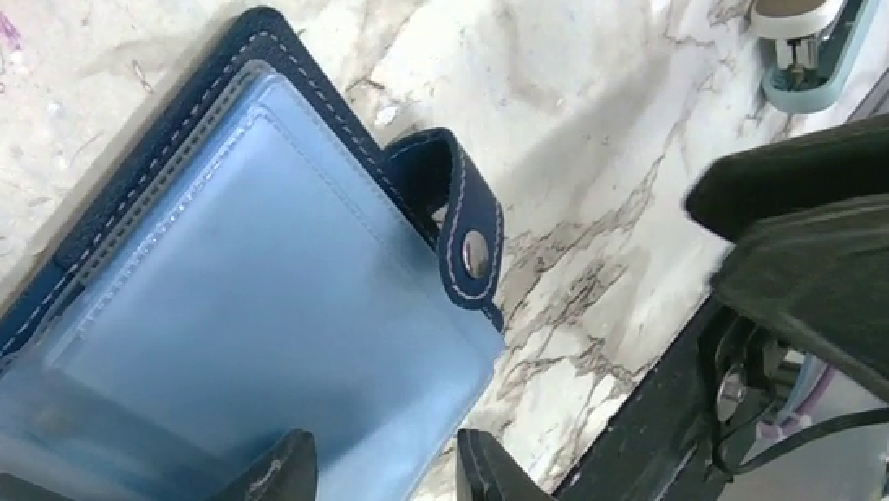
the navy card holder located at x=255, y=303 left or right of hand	Left
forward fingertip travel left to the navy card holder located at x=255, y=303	0.4 in
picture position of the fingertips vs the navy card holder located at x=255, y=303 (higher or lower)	Lower
